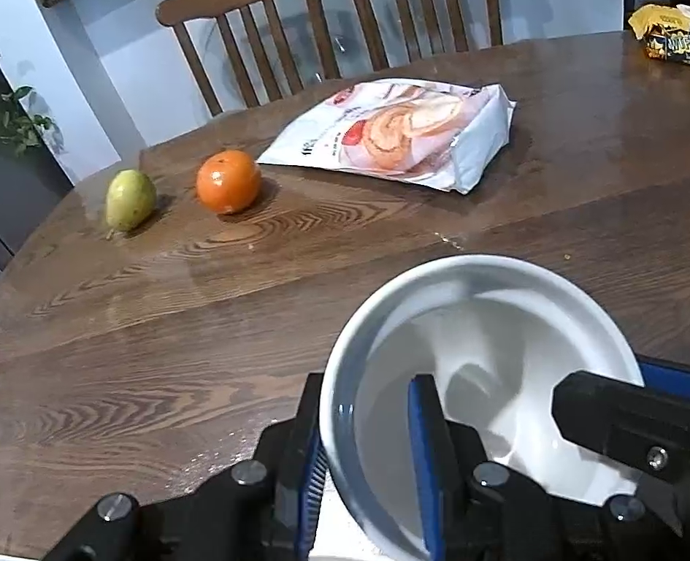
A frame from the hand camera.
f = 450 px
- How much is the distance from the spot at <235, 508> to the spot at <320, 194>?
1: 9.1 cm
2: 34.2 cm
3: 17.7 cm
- 2
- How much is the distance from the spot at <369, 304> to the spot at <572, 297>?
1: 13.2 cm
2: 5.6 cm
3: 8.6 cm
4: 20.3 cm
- 2
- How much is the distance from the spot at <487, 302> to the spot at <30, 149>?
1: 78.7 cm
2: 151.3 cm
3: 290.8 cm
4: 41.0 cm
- 2
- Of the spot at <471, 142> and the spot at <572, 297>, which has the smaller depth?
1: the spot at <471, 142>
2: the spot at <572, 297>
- 2
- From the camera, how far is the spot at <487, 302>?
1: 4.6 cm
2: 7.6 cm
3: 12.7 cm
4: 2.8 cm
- 3
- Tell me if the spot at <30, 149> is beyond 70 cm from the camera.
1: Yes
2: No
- 1
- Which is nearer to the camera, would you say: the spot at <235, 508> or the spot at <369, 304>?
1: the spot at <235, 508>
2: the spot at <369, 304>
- 1
